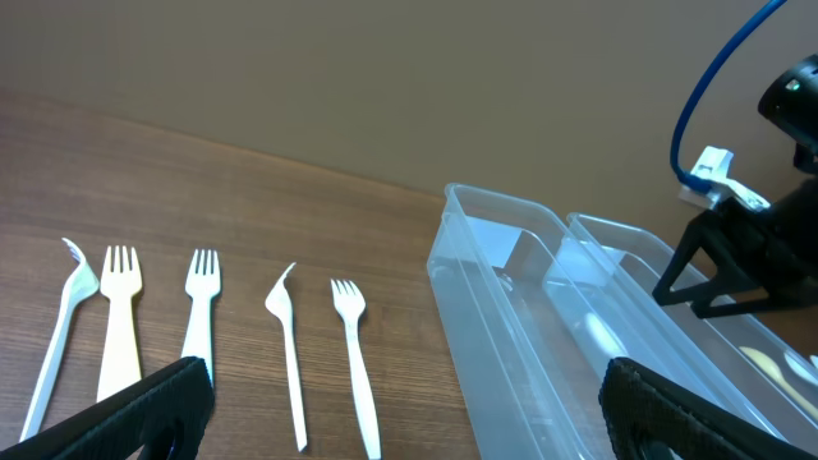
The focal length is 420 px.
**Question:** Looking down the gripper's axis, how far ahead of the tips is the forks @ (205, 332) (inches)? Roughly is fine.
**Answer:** 7 inches.

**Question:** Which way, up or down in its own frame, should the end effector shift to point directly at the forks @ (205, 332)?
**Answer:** Down.

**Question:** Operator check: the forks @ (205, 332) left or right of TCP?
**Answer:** Left.

